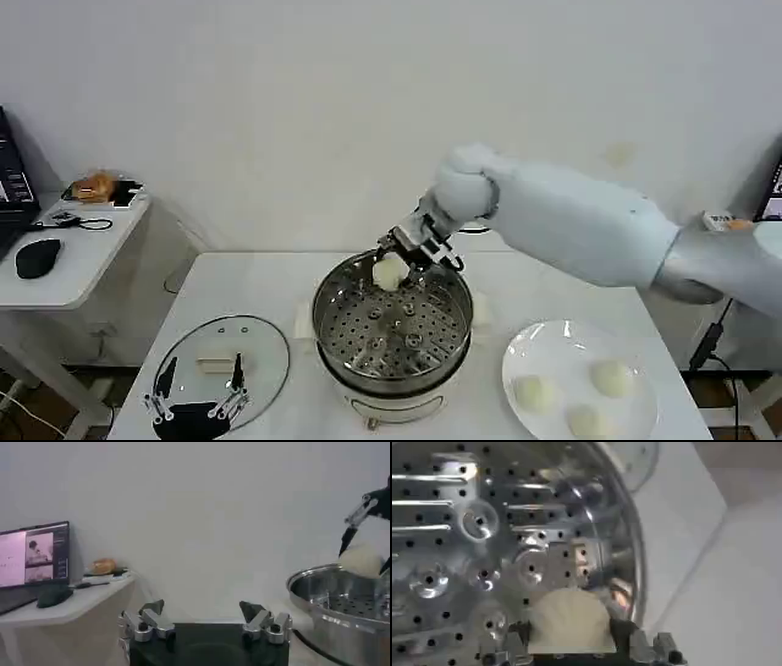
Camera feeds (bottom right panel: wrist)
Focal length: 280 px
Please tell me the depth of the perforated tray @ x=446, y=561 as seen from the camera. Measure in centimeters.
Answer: About 25.3 centimeters
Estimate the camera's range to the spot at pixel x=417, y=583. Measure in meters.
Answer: About 0.238 meters
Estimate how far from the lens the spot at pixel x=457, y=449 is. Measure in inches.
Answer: About 10.4 inches
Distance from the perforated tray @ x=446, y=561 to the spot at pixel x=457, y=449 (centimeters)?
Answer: About 11.1 centimeters
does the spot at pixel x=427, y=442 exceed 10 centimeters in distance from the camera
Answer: Yes
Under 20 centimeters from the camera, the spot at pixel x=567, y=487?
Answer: No
